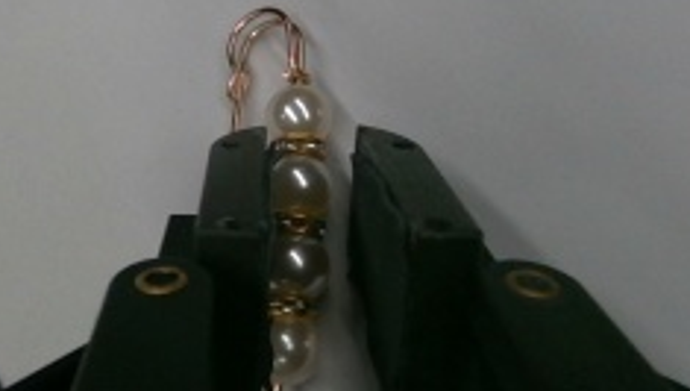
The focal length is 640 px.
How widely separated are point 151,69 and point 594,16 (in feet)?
0.276

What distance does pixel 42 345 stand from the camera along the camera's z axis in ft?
0.354

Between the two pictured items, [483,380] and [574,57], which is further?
[574,57]

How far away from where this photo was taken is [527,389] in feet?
0.197

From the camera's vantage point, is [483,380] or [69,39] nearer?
[483,380]

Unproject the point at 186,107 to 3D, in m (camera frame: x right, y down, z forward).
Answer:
(-0.030, -0.017, 0.119)

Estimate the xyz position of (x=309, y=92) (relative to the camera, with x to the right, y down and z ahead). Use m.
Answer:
(-0.005, -0.015, 0.094)

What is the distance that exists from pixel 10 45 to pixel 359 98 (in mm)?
73

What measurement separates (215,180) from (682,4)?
0.095m

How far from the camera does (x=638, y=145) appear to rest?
0.117 m

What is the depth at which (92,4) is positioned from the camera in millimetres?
124

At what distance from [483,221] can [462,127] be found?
0.017 metres

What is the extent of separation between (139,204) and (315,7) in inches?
2.02

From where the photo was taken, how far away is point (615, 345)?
0.064 metres

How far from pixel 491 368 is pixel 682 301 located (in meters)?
0.058

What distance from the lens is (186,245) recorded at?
3.11 inches

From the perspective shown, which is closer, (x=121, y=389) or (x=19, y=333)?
(x=121, y=389)

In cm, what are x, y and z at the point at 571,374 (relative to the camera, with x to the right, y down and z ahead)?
(1.9, 1.5, 6.0)

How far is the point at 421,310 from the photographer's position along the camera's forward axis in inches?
2.89

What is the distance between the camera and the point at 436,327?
74mm

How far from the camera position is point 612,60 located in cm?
12.1
